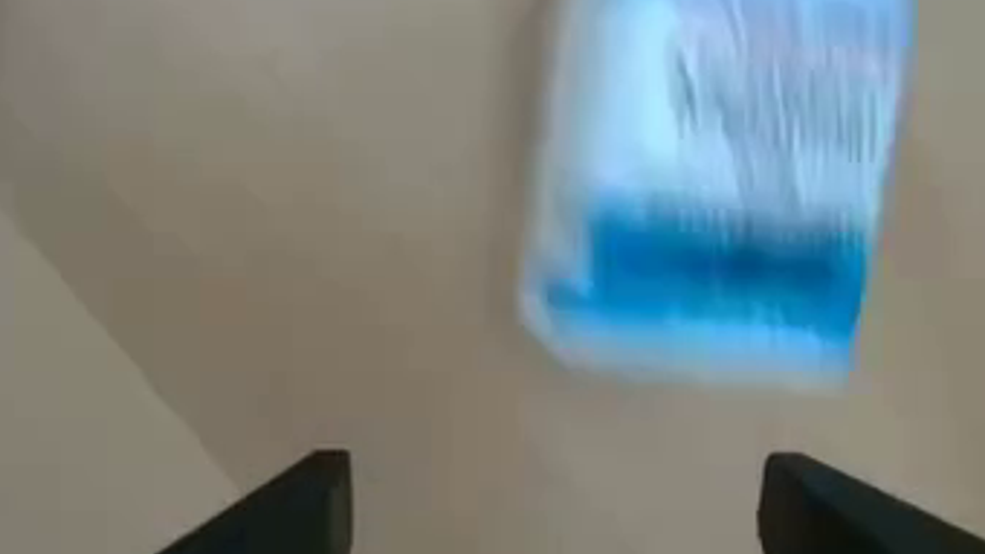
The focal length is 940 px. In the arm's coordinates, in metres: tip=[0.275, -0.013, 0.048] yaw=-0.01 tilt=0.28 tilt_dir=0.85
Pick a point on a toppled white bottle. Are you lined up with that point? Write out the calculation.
Toppled white bottle: pixel (731, 47)
Going straight down, the gripper lands at: (472, 390)
Offset right in the image ≈ 0.028 m
Offset up in the image ≈ 0.054 m
Image right, in the arm's axes = (cos(yaw), sin(yaw)) = (cos(-0.01), sin(-0.01)) = (1.000, -0.010)
Image up, in the arm's axes = (-sin(yaw), cos(yaw)) = (0.010, 1.000)
Move = offset right × image right + offset up × image up = 0.028 × (1.000, -0.010) + 0.054 × (0.010, 1.000) = (0.029, 0.054) m
New position = tip + move = (0.275, -0.013) + (0.029, 0.054) = (0.304, 0.041) m
Length of the move = √(0.029² + 0.054²) = 0.061 m
Lined up (within 0.02 m)? 0.061 ≥ 0.02, so no
